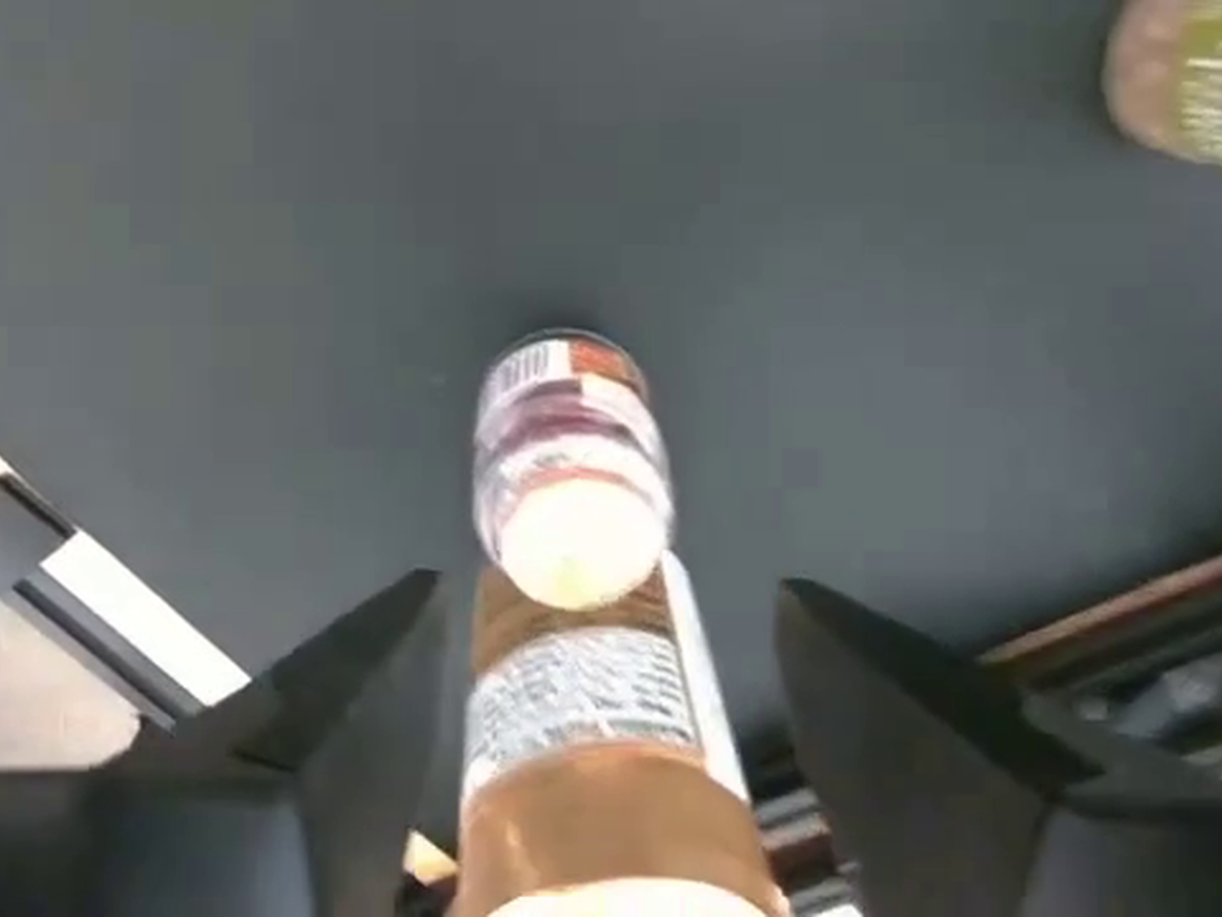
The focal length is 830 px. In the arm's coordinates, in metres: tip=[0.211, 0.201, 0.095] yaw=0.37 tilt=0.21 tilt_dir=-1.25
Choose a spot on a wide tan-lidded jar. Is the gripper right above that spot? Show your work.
Wide tan-lidded jar: at (589, 727)
Going straight down, the gripper lands at: (591, 305)
Gap right in the image ≈ -0.002 m
Gap up in the image ≈ -0.043 m
Image right, in the arm's axes = (cos(yaw), sin(yaw)) = (cos(0.37), sin(0.37)) = (0.932, 0.362)
Image up, in the arm's axes = (-sin(yaw), cos(yaw)) = (-0.362, 0.932)
Move = gap right × image right + gap up × image up = -0.002 × (0.932, 0.362) + (-0.043) × (-0.362, 0.932) = (0.014, -0.041) m
New position = tip + move = (0.211, 0.201) + (0.014, -0.041) = (0.225, 0.160) m
Length of the move = √(0.014² + (-0.041)²) = 0.043 m
Lined up (within 0.02 m)? 0.043 ≥ 0.02, so no
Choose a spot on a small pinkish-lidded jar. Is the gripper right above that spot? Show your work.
Small pinkish-lidded jar: at (576, 477)
Going straight down, the gripper lands at: (591, 305)
Gap right in the image ≈ -0.004 m
Gap up in the image ≈ -0.011 m
Image right, in the arm's axes = (cos(yaw), sin(yaw)) = (cos(0.37), sin(0.37)) = (0.932, 0.362)
Image up, in the arm's axes = (-sin(yaw), cos(yaw)) = (-0.362, 0.932)
Move = gap right × image right + gap up × image up = -0.004 × (0.932, 0.362) + (-0.011) × (-0.362, 0.932) = (0.000, -0.012) m
New position = tip + move = (0.211, 0.201) + (0.000, -0.012) = (0.211, 0.189) m
Length of the move = √(0.000² + (-0.012)²) = 0.012 m
Lined up (within 0.02 m)? 0.012 < 0.02, so yes
